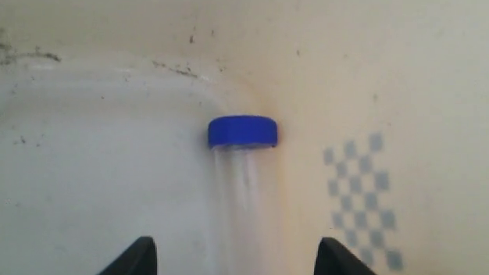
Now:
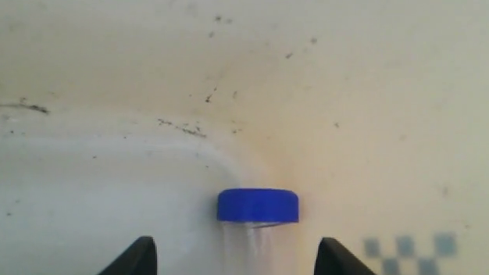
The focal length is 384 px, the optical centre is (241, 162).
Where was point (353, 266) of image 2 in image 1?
on the gripper
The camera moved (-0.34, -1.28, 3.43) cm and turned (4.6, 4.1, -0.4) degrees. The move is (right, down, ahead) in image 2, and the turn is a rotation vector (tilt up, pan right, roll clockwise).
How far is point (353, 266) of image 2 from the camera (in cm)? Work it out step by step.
Match in image 1: it moves with the camera, so can't triangulate
Depth ≈ 9.7 cm
